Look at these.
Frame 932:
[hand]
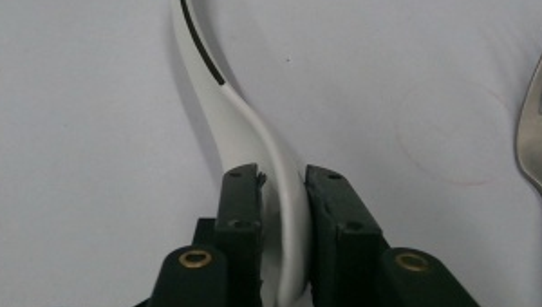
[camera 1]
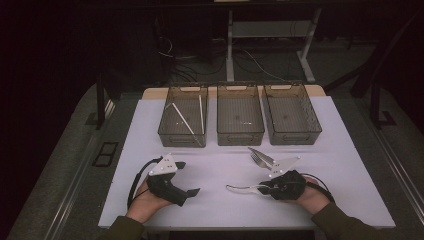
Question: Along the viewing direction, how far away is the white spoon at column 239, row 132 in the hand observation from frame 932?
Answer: 10.5 centimetres

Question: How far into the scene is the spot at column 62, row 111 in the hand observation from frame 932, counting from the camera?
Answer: 13.2 centimetres

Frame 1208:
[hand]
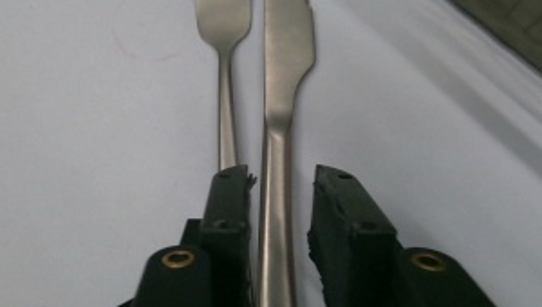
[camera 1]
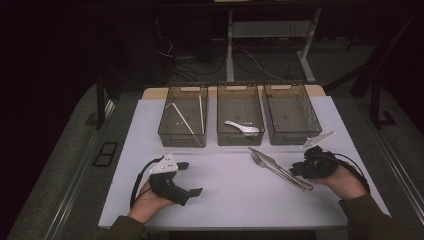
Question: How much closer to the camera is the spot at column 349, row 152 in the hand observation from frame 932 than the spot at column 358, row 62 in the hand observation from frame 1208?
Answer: 3.4 centimetres

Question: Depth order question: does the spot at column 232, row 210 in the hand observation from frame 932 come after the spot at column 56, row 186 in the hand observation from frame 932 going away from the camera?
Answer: No

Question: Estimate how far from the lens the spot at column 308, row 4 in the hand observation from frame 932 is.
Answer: 15.3 centimetres

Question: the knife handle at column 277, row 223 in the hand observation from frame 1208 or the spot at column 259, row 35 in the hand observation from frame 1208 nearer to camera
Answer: The knife handle at column 277, row 223 in the hand observation from frame 1208

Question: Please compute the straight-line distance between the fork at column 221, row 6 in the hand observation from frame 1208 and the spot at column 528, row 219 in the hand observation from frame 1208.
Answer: 14.2 centimetres

